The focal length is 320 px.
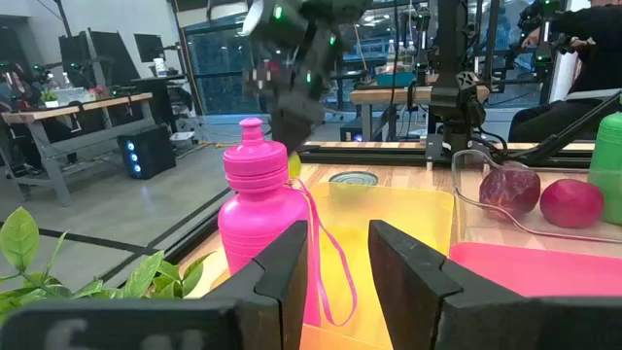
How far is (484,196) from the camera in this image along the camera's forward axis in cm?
45.2

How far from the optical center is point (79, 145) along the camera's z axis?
9.852ft

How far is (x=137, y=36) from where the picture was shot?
139.58 inches

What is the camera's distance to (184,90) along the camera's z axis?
4.907m

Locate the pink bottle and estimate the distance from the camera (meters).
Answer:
[264, 228], 0.222 meters

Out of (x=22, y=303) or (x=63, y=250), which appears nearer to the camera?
(x=22, y=303)

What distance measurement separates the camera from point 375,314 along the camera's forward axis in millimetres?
307

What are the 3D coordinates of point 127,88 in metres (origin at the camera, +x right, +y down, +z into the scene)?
(-2.061, -0.992, 3.475)

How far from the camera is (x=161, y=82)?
369.4 cm

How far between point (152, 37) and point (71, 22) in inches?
33.08

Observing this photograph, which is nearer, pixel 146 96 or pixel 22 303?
pixel 22 303

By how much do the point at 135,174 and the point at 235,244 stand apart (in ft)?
12.046

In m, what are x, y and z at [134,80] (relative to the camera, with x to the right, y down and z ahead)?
(-2.052, -1.126, 3.592)

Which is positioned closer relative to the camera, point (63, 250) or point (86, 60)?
point (63, 250)

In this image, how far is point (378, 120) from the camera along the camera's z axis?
8.135 ft

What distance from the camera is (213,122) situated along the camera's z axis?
17.956 ft

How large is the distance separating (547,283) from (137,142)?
3.645 meters

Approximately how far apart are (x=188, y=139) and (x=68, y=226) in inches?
78.72
